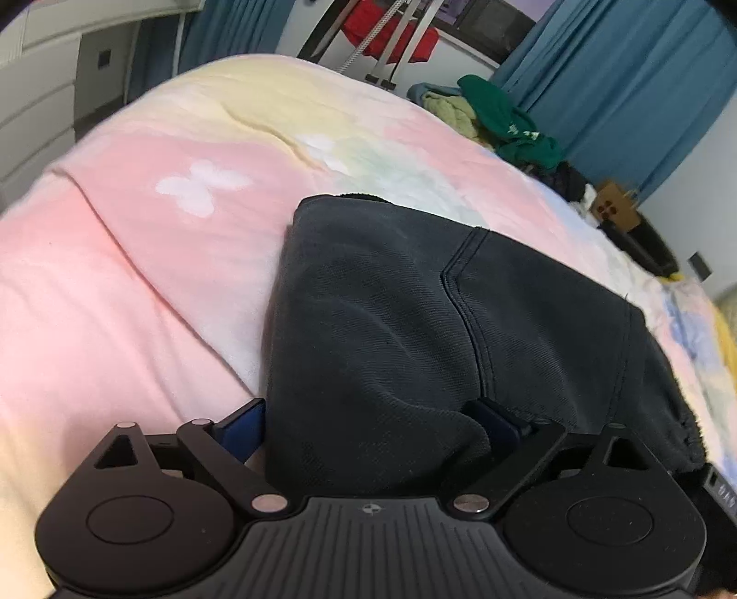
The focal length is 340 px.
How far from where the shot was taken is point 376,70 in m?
1.116

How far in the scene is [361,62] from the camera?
1.185 meters

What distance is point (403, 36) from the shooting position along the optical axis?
0.978 m

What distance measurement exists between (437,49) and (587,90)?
853 millimetres

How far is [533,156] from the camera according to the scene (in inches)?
51.60

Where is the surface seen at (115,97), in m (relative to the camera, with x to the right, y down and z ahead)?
(-1.424, -1.252, 1.199)

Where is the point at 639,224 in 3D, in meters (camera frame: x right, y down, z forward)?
(1.570, -0.566, 1.478)

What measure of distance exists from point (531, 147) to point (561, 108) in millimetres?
479

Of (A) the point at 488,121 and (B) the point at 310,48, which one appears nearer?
(B) the point at 310,48

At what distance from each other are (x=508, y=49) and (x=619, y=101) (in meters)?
0.694

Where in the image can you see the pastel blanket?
[138, 285]

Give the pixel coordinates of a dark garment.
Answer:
(392, 322)

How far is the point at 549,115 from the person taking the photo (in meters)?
1.444

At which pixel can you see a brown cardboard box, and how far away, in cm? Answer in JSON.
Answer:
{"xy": [617, 208], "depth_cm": 152.7}

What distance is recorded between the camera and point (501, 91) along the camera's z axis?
4.577 ft

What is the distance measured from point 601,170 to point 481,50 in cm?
101.9

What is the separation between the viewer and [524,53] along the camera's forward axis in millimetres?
1191

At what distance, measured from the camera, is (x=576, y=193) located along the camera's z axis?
1.407 m
